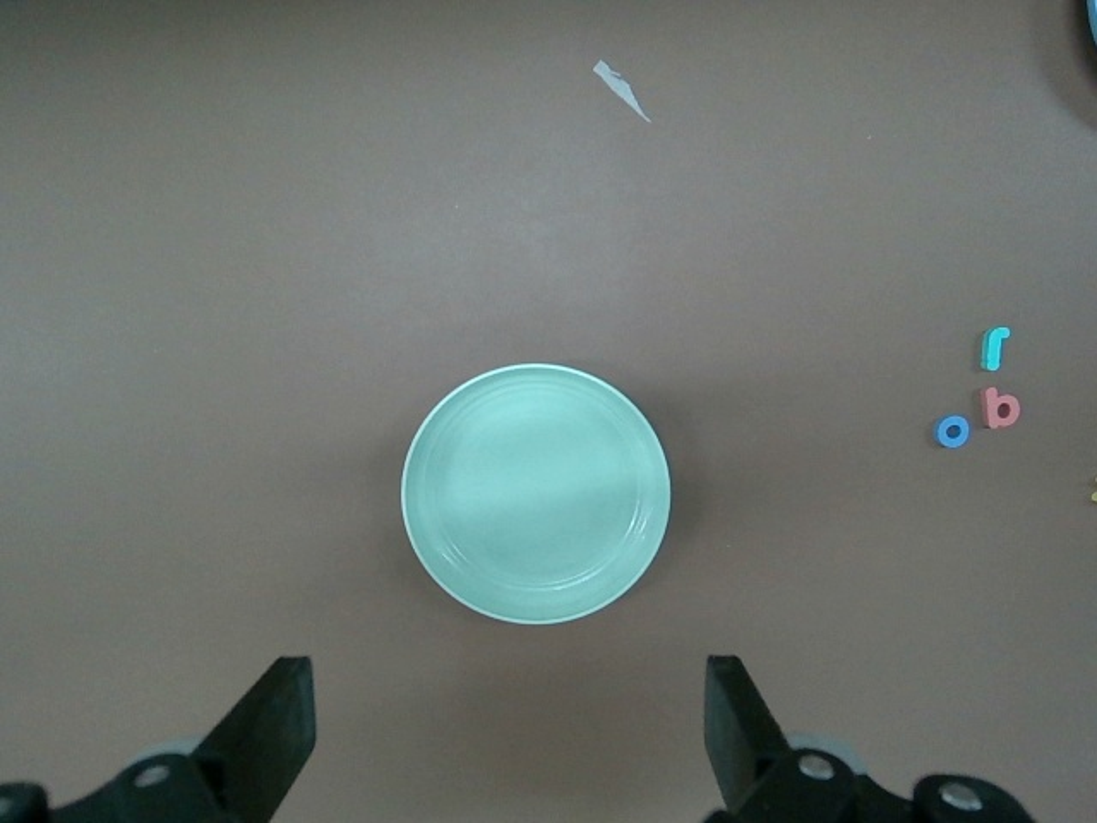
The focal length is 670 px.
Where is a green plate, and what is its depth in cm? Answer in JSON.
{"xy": [535, 496], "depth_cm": 51.0}
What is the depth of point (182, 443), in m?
0.51
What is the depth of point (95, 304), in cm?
49.0
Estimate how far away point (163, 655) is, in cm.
53.4
